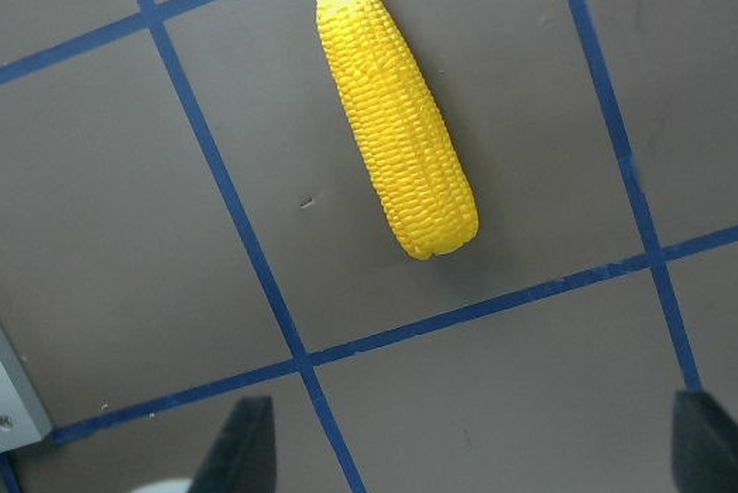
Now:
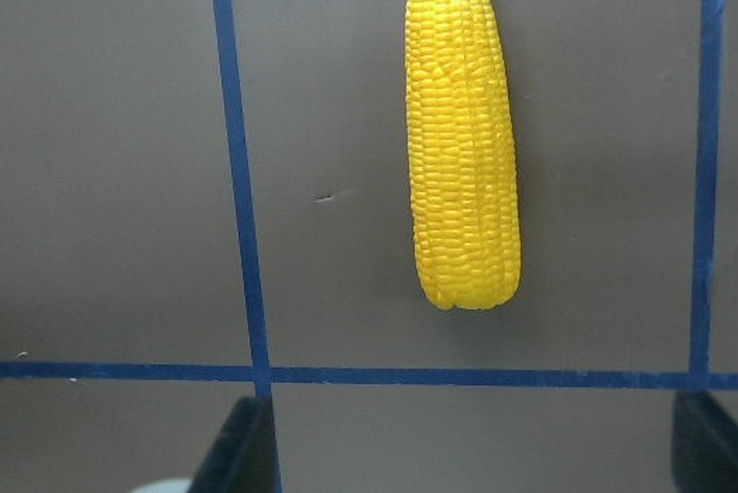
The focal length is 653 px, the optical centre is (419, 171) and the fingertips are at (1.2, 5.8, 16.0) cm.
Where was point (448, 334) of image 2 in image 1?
[441, 282]
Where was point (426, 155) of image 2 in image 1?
[370, 141]
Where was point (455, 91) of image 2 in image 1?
[375, 84]
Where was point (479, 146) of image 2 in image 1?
[407, 121]
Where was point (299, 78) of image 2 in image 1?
[254, 112]
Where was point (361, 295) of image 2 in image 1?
[360, 271]
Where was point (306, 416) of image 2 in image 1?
[350, 386]
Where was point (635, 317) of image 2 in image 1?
[588, 221]
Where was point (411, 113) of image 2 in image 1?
[348, 113]
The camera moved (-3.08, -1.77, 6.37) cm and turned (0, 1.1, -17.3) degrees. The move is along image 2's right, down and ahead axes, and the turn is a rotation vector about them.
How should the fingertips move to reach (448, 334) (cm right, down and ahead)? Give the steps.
In image 1: (441, 282)
Lens distortion: small
With the camera's turn undone = (441, 282) rotated by (0, -1.1, 17.3) degrees = (395, 282)
Parallax in x = 395 - 448 = -53 px
Pixels from centre = 395 - 419 = -24 px
Depth = (focal length * move right - pixels from centre * move ahead) / parallax = (653 * (-3.08) - (-24) * 6.37) / (-53) = (-2011.24 - (-152.88)) / (-53) = -1858.36 / (-53) = 35.1 cm
Right of the camera = (x - centre x) * depth / focal length = (448 - 419) * 35.1 / 653 = 1.6 cm
Down from the camera = (y - centre y) * depth / focal length = (334 - 171) * 35.1 / 653 = 8.8 cm
Offset = (right, down, depth) - fingertips = (1.6, 8.8, 35.1) - (1.2, 5.8, 16.0) = (0.4, 3.0, 19.1) cm
If I closed now, would that point be between the fingertips? no
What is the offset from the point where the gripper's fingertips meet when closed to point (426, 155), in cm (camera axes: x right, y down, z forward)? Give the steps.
In image 1: (370, 141)
Lens distortion: small
With the camera's turn undone = (370, 141) rotated by (0, -1.1, 17.3) degrees = (369, 126)
Parallax in x = 369 - 426 = -57 px
Pixels from centre = 369 - 419 = -50 px
Depth = (focal length * move right - pixels from centre * move ahead) / parallax = (653 * (-3.08) - (-50) * 6.37) / (-57) = (-2011.24 - (-318.5)) / (-57) = -1692.74 / (-57) = 29.7 cm
Right of the camera = (x - centre x) * depth / focal length = (426 - 419) * 29.7 / 653 = 0.3 cm
Down from the camera = (y - centre y) * depth / focal length = (155 - 171) * 29.7 / 653 = -0.7 cm
Offset = (right, down, depth) - fingertips = (0.3, -0.7, 29.7) - (1.2, 5.8, 16.0) = (-0.9, -6.5, 13.7) cm
If I closed now, would that point be between the fingertips? no
